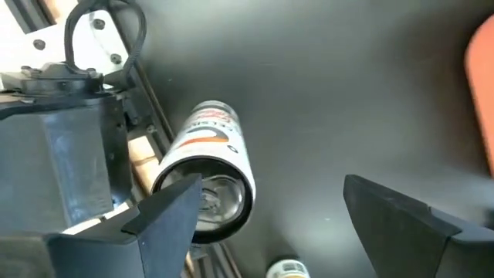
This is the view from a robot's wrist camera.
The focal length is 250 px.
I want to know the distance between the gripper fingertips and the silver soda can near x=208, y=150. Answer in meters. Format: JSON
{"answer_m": 0.043}
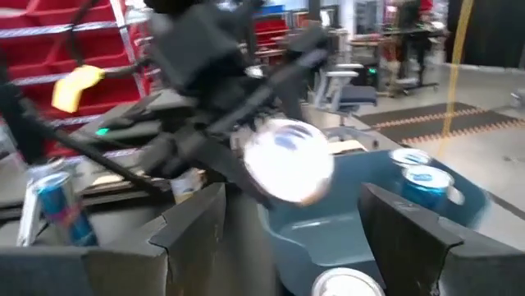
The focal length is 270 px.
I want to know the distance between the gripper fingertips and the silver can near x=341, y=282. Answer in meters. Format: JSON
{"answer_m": 0.156}
